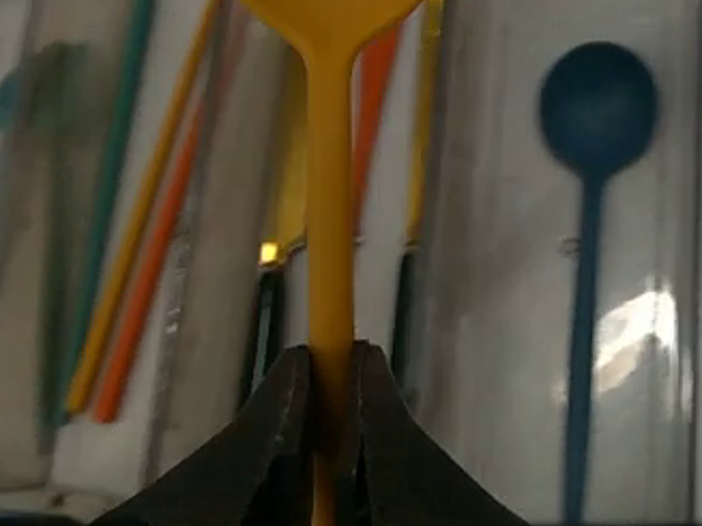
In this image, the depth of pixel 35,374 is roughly 0.337 meters.
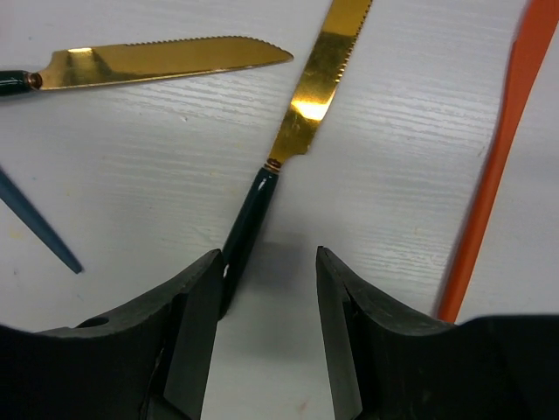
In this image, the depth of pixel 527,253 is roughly 0.164 meters.
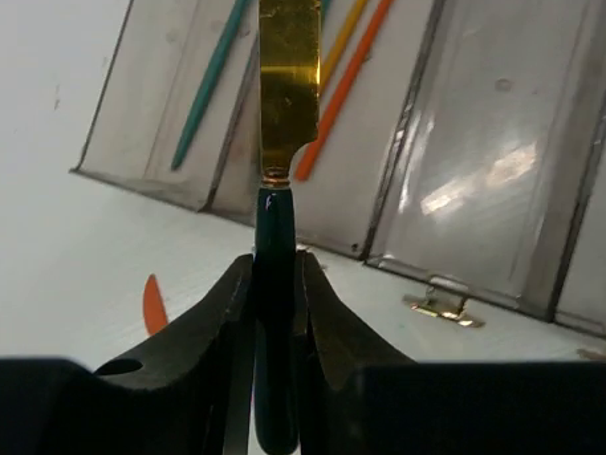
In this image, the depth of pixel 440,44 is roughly 0.287 meters.
